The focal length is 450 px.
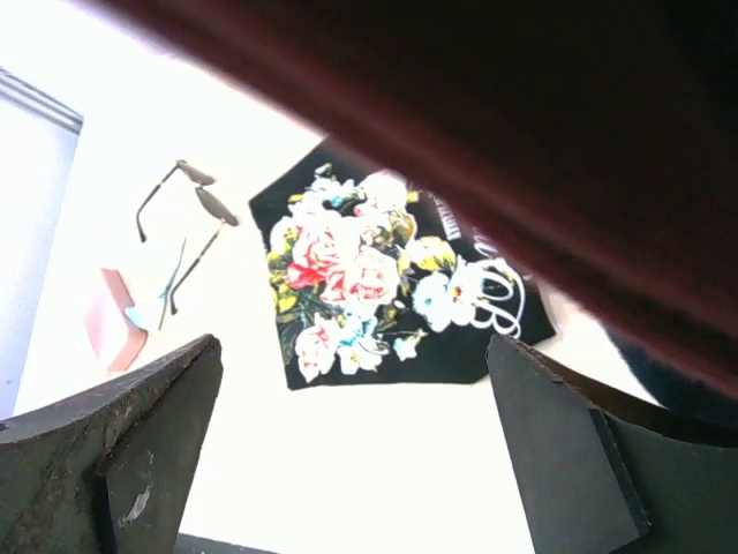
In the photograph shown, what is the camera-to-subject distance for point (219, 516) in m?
0.443

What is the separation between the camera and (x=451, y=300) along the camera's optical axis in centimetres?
35.5

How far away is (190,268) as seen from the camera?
22.56 inches

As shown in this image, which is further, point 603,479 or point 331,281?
point 331,281

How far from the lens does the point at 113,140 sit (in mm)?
795

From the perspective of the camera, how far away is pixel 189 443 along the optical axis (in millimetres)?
121

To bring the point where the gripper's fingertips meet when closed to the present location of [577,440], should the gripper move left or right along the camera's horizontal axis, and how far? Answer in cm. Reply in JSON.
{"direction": "right", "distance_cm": 4.5}

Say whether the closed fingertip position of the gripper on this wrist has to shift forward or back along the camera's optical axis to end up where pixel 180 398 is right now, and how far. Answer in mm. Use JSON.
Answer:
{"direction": "back", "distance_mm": 35}

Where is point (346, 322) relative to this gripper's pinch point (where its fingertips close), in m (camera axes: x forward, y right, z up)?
(0.250, -0.016, -0.017)

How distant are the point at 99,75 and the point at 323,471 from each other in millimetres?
824

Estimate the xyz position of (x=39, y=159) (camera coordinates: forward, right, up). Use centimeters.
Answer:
(85.9, -63.3, 23.2)

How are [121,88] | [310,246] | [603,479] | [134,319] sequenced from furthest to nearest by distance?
[121,88] > [134,319] > [310,246] > [603,479]

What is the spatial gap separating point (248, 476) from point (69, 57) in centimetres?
78.3

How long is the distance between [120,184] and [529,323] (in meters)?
0.695

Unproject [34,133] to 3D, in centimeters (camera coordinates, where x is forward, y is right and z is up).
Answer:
(85.7, -64.3, 28.3)

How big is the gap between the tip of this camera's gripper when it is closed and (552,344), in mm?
218

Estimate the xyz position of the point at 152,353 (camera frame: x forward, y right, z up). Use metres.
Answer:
(0.569, -0.274, -0.092)

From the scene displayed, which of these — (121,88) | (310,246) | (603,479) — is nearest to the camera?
(603,479)

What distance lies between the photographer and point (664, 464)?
0.211ft

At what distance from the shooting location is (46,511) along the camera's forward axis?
66mm

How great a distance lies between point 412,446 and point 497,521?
0.265 feet

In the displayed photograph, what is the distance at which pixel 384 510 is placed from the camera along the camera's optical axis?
357mm

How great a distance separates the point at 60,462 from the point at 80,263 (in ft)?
2.604

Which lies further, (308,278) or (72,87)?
(72,87)

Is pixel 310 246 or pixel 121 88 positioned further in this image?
pixel 121 88

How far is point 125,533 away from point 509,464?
0.933 feet

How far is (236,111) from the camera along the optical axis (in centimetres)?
61.4
